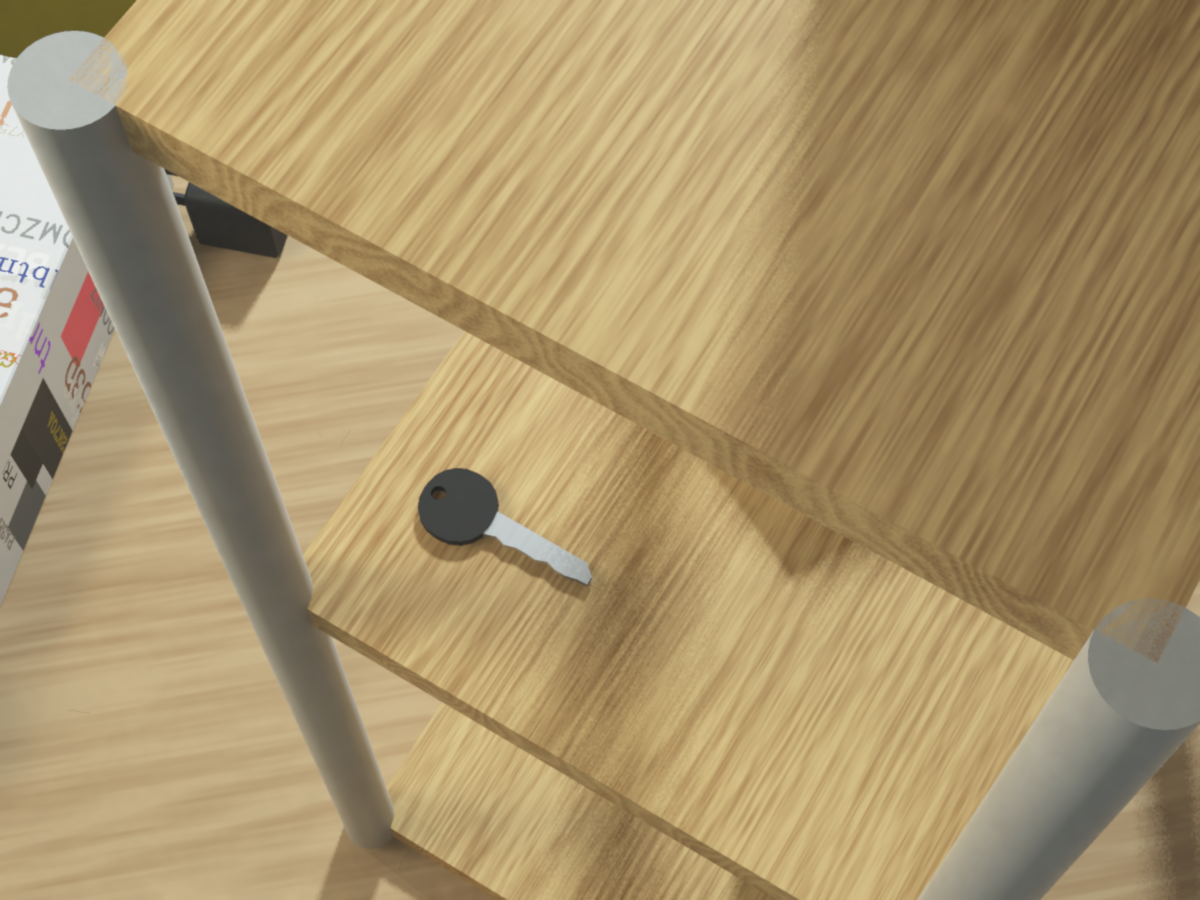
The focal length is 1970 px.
If I'm looking through this camera, how far away is the key @ (482, 519)?
a. 24.6 cm b. 49.9 cm
b
Compute the depth of the surface at (349, 358) in camera coordinates.
a. 127.2 cm b. 77.9 cm
b
Distance from camera: which is greater, the surface at (15, 186) or the surface at (1118, 388)?
a. the surface at (1118, 388) b. the surface at (15, 186)
b
Determine the distance from the surface at (1081, 149) to the key @ (482, 519).
a. 23.7 cm b. 46.2 cm
a
Which sits in front relative to the camera, the surface at (675, 883) or the surface at (297, 654)?
a. the surface at (675, 883) b. the surface at (297, 654)
b
Tell me the distance between the camera and the surface at (1081, 149).
a. 57.6 cm b. 29.5 cm c. 15.1 cm
b
Please tell me the depth of the surface at (637, 388) as seen from the camera.
a. 27.9 cm b. 18.7 cm c. 12.5 cm
a
